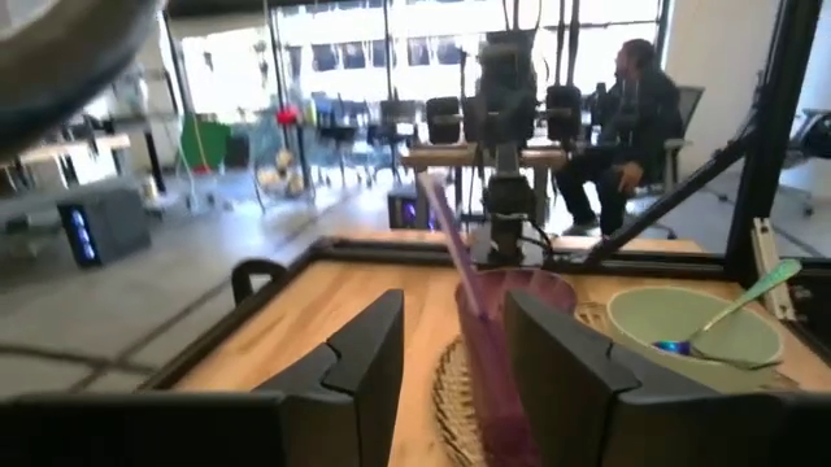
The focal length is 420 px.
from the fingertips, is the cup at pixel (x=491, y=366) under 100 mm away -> No.
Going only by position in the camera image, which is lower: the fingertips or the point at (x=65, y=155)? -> The fingertips.
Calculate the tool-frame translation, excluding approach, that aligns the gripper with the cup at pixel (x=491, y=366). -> Right: 43 mm, then down: 140 mm.
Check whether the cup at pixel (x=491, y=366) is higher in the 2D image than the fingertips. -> No.
